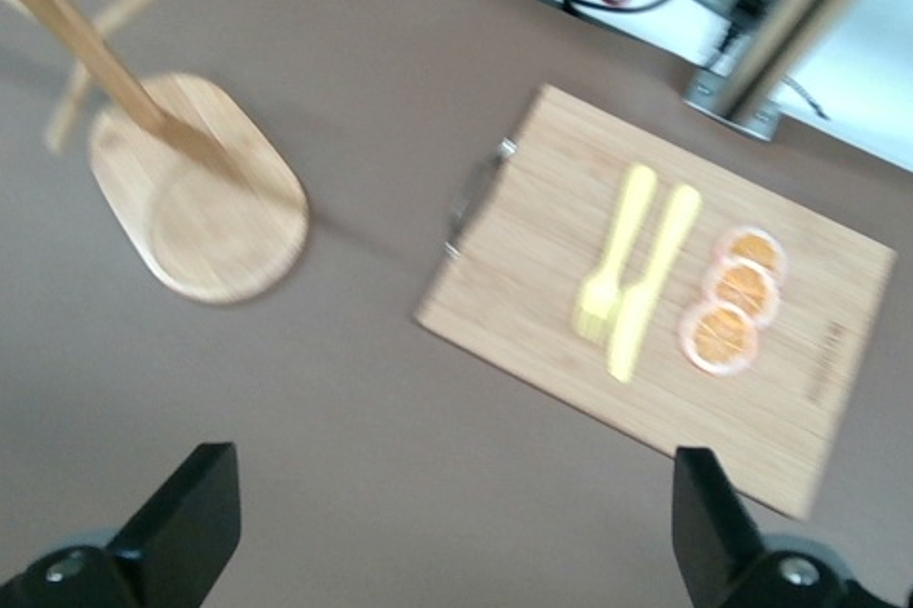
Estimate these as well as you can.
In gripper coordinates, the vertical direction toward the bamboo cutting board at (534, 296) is down.
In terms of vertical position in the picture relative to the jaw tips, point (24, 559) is further down.
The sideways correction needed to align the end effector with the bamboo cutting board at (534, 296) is 3.6 centimetres right.
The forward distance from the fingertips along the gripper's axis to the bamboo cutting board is 42.7 centimetres.
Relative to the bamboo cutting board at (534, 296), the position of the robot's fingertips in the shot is lower.
